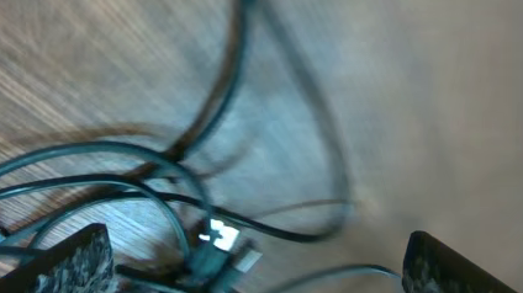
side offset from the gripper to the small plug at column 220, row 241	2 centimetres to the left
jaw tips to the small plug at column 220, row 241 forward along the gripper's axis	7 centimetres
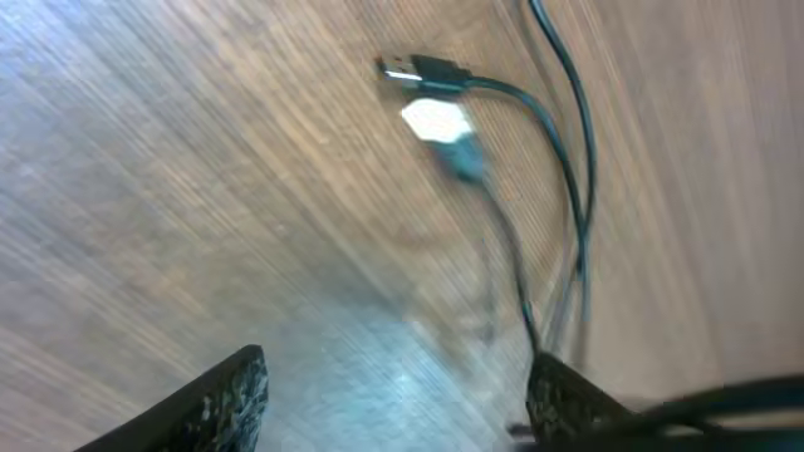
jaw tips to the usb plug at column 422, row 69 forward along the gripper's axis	9 centimetres
